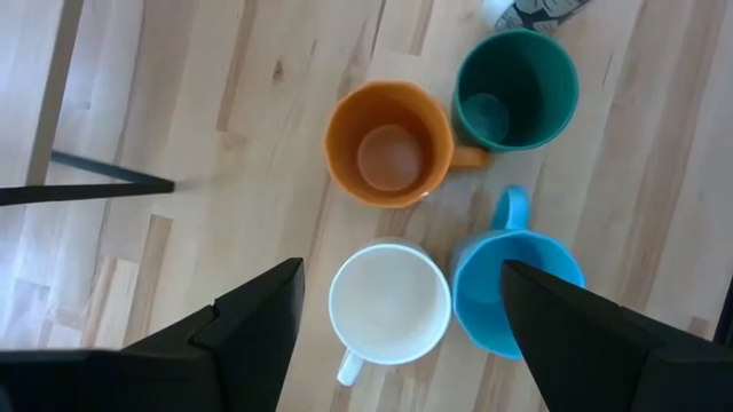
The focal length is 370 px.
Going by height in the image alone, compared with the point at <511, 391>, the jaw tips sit higher.
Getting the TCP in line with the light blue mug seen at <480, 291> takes 4 inches to the right and 5 inches down.
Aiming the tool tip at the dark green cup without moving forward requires 4 inches to the right and 2 inches up.
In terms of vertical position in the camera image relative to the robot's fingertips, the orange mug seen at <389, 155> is further up.
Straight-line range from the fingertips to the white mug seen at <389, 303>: 9 inches.
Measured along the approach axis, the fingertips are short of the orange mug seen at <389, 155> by 9 inches.
